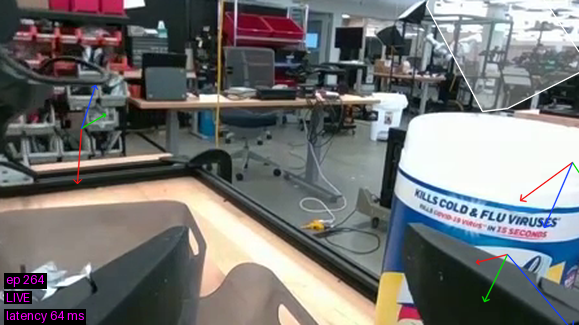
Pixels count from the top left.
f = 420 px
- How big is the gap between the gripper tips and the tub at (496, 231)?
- 15.6 cm
